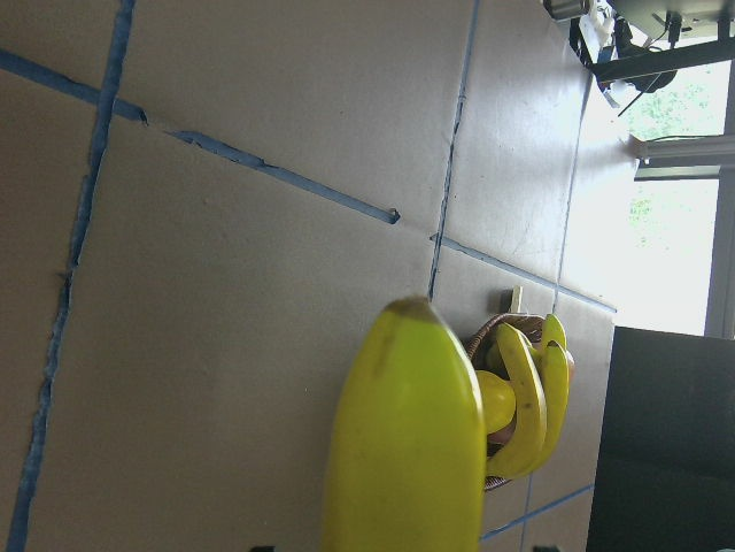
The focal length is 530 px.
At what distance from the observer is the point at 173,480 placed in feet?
1.256

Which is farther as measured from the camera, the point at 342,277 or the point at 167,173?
the point at 342,277

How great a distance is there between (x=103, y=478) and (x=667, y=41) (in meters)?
1.309

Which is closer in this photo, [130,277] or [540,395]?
[130,277]

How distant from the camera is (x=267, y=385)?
0.444 meters

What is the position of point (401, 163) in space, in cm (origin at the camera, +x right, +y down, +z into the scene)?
(3.5, -12.1, 56.4)

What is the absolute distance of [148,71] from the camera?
13.64 inches

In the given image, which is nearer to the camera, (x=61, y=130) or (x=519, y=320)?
(x=61, y=130)

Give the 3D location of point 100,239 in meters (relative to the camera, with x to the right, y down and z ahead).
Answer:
(-0.166, -0.024, 0.331)

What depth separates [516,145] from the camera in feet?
2.535

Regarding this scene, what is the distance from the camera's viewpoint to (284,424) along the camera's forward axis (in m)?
0.462

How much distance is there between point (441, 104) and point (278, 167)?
261 millimetres

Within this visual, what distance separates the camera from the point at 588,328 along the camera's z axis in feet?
3.623

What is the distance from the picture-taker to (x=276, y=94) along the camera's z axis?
1.406ft

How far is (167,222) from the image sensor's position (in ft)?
1.195

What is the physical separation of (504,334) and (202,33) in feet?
1.562

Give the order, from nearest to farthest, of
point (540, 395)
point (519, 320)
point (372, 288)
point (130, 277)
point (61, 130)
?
1. point (61, 130)
2. point (130, 277)
3. point (372, 288)
4. point (540, 395)
5. point (519, 320)

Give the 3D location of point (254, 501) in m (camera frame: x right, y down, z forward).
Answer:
(-0.094, 0.185, 0.442)

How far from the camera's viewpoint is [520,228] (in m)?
0.805

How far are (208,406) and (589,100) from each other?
2.993 feet

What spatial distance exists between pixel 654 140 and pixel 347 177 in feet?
3.755

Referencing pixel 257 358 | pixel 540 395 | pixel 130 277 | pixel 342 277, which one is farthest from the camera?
pixel 540 395

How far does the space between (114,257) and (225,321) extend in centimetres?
9.8
